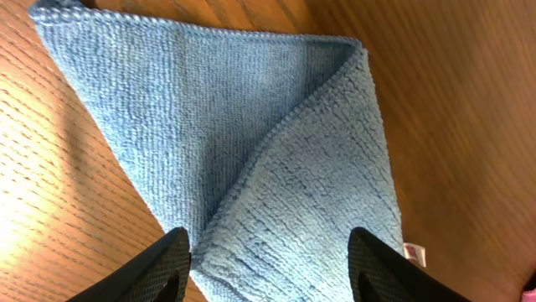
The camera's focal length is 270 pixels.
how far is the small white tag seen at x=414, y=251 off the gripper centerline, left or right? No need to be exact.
Right 5 in.
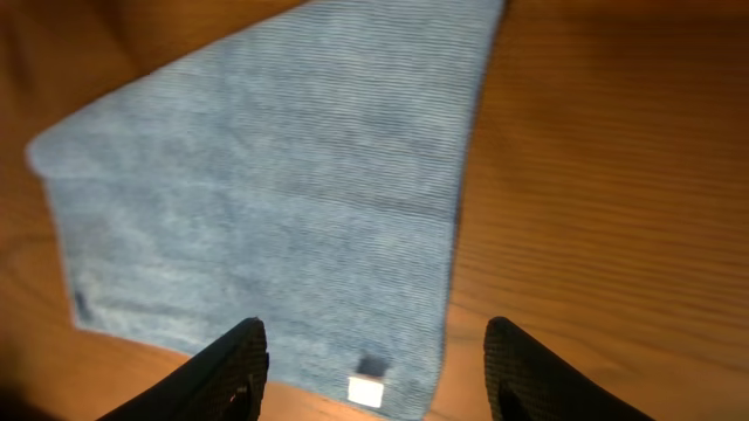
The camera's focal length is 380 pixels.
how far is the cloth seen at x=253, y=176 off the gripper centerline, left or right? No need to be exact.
Left 3 in.
